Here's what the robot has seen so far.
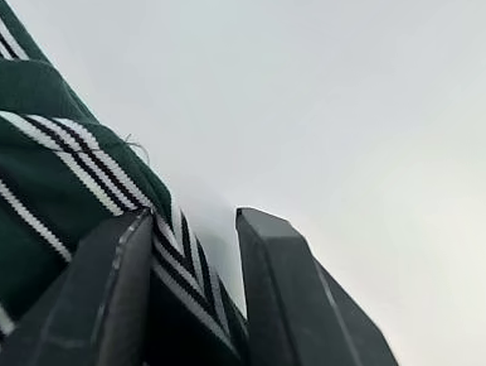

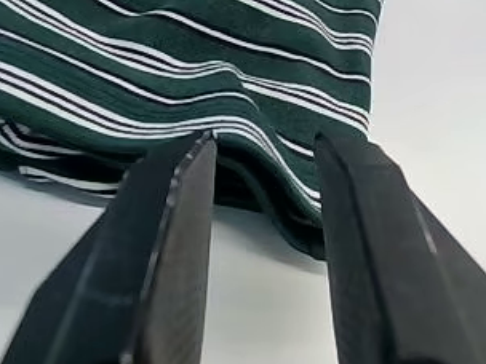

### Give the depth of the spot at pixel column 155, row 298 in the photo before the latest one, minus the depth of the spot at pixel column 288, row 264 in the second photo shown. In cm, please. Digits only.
-5.3

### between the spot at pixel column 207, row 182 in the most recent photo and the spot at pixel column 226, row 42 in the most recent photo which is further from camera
spot at pixel column 226, row 42 in the most recent photo

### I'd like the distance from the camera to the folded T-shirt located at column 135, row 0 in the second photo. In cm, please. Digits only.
18.6

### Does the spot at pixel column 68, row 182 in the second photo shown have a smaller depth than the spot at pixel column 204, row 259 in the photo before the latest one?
no

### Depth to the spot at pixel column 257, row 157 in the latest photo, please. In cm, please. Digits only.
13.6

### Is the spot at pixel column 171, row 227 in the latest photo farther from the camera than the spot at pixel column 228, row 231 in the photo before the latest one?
no

